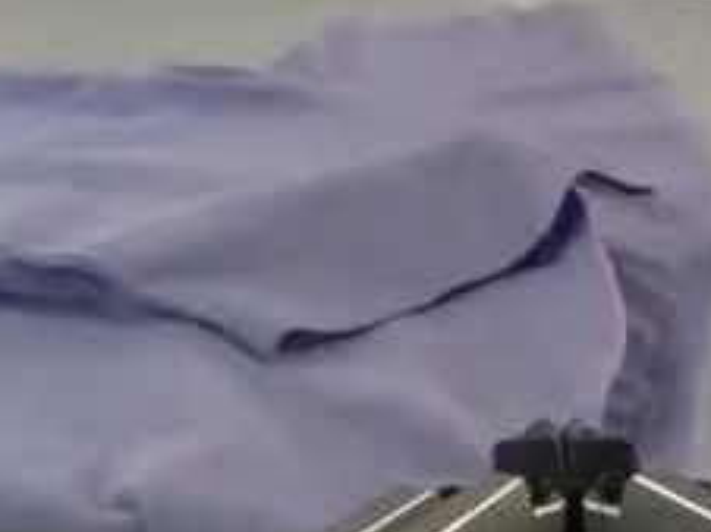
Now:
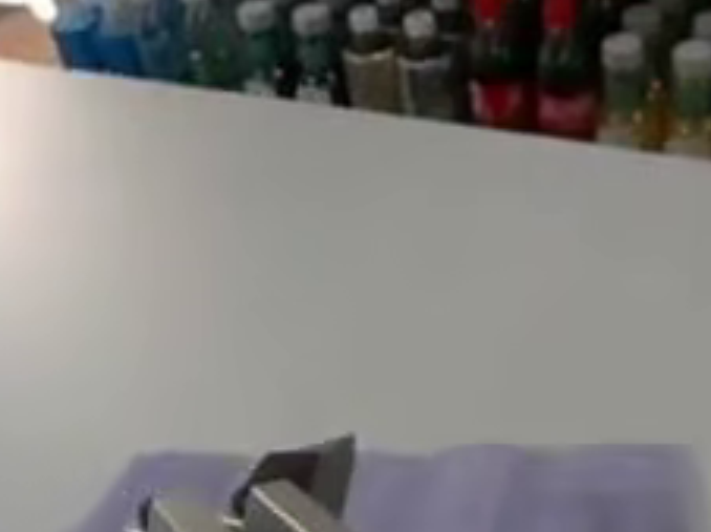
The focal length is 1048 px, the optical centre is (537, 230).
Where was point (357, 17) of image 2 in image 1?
hidden
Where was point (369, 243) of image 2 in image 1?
[307, 30]
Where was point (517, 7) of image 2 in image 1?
hidden
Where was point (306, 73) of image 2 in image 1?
hidden
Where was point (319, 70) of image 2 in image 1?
hidden
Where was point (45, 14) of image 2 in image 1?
out of view
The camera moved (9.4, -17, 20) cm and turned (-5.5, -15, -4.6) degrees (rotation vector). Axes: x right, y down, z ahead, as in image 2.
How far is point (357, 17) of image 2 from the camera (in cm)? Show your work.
Same point in image 1: hidden, so can't triangulate
Depth by eye: about 108.8 cm
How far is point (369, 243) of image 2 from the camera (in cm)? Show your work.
Same point in image 1: (307, 30)
Lens distortion: small
Without the rotation = (307, 30) rotated by (5.5, 15, 4.6) degrees = (604, -79)
Parallax in y = -79 - 243 = -322 px
Pixels from centre = -79 - 230 = -309 px
Depth = (focal length * move down - pixels from centre * move ahead) / parallax = (1048 * (-17) - (-309) * 20) / (-322) = (-17816 - (-6180)) / (-322) = -11636 / (-322) = 36.1 cm
